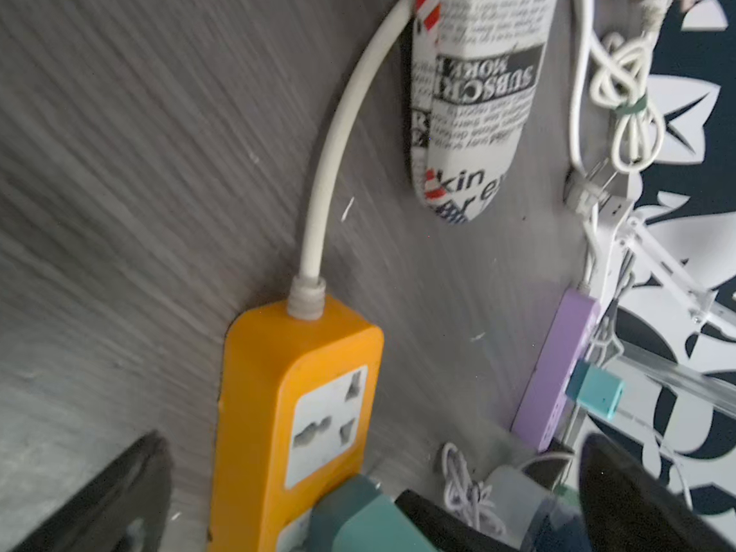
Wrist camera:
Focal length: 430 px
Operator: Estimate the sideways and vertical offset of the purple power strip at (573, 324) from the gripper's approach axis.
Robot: 216 millimeters right, 204 millimeters down.
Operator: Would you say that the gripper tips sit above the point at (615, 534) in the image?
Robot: Yes.
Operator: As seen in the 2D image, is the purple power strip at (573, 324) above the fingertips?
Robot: Yes.
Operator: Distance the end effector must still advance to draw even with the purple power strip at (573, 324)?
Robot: Approx. 288 millimeters.
